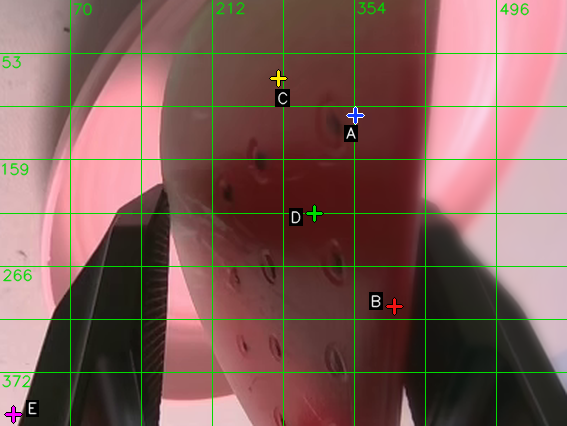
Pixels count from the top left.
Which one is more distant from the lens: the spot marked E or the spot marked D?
The spot marked E.

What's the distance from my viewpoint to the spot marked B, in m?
Approx. 0.085 meters.

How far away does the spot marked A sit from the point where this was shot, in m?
Approx. 0.074 meters.

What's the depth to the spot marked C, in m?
Approx. 0.085 meters.

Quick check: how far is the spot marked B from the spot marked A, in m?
Approx. 0.029 meters.

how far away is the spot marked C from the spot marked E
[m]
Approx. 0.188 meters.

